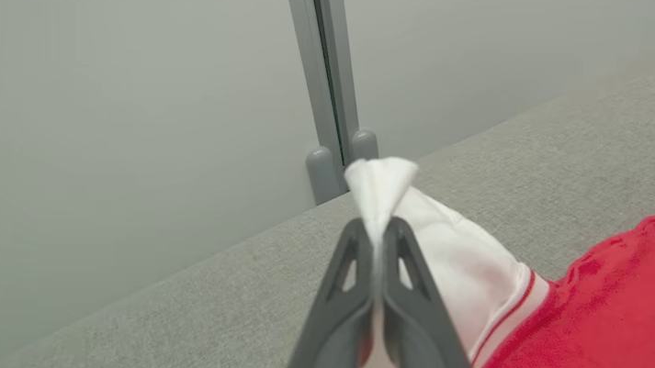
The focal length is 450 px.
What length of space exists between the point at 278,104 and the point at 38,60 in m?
0.235

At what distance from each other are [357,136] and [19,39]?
37.8 cm

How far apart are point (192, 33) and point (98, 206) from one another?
217 millimetres

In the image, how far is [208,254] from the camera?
24.18 inches

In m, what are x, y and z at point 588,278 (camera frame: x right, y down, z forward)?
(0.142, 0.052, 0.225)

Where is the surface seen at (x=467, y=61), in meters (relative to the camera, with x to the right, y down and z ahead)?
(0.207, -0.180, 0.647)

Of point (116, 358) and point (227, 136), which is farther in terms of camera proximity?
point (227, 136)

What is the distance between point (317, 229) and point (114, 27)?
0.292 metres

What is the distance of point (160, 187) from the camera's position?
0.547 m

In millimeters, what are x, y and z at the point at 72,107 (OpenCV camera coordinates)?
(-245, -73, 469)

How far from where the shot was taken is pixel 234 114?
21.28 inches

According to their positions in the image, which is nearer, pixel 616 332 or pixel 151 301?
pixel 616 332

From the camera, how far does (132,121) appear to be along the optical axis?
499 millimetres

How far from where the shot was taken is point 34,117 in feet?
1.506

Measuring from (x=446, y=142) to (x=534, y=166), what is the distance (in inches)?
15.37

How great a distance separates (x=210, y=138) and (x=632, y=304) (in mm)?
457

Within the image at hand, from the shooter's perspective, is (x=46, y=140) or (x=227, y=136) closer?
(x=46, y=140)

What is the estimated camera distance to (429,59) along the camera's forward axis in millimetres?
619

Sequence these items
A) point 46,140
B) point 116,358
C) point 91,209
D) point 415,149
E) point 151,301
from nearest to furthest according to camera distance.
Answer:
point 116,358 < point 151,301 < point 46,140 < point 91,209 < point 415,149

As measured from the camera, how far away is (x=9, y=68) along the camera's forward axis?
43.2 cm

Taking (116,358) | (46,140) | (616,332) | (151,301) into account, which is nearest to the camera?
(616,332)

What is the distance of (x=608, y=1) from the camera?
0.696m

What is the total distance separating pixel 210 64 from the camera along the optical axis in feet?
1.651
